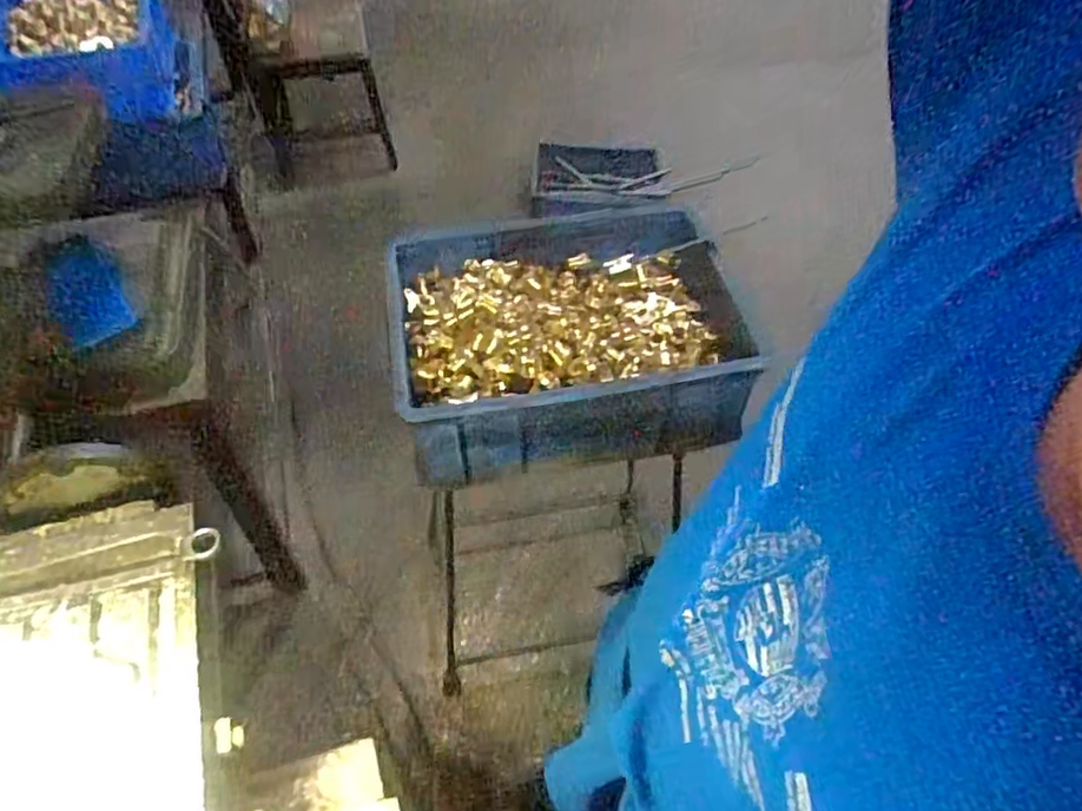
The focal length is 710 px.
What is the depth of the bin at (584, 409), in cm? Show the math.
Endpoints: (394, 402), (760, 349)
Physical size ~ 44.8 cm
Size in the image = sqrt((760 - 394)**2 + (402 - 349)**2) = 370 px
Distance from the camera = focal length * physical size / size in the image = 710 * 44.8 / 370 = 86.0 cm
